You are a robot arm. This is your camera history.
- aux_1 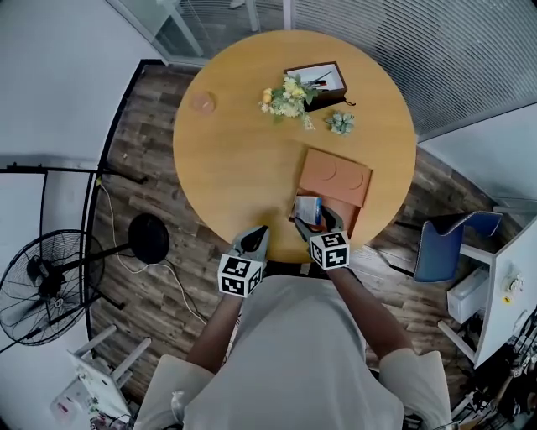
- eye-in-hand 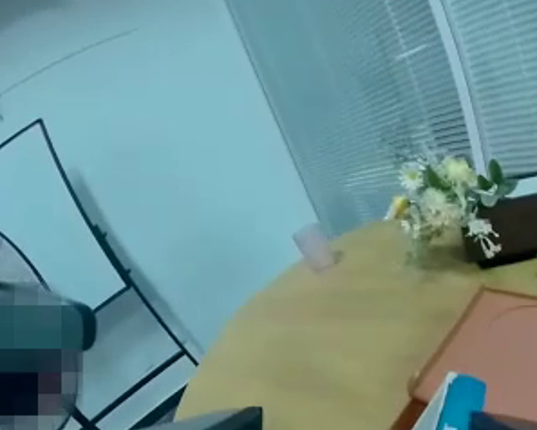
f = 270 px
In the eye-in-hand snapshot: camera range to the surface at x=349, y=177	131 centimetres.
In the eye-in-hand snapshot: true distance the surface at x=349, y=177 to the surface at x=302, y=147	37 centimetres.
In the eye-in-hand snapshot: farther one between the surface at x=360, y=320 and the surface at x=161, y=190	The surface at x=161, y=190.
